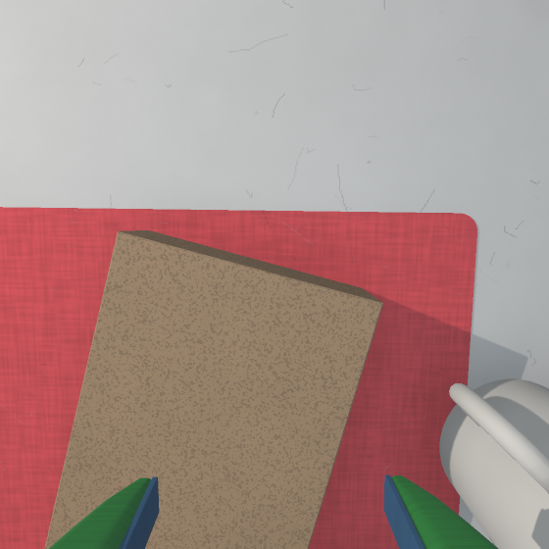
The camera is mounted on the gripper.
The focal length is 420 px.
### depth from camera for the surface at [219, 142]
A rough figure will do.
24 cm

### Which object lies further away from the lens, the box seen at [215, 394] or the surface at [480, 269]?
the surface at [480, 269]

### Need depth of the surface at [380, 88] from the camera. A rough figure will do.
24 cm

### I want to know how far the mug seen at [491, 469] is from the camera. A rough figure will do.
20 cm

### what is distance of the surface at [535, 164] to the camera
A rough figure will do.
24 cm

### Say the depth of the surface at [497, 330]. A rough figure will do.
25 cm

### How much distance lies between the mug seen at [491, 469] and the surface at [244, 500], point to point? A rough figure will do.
12 cm

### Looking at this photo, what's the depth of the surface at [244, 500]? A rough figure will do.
21 cm

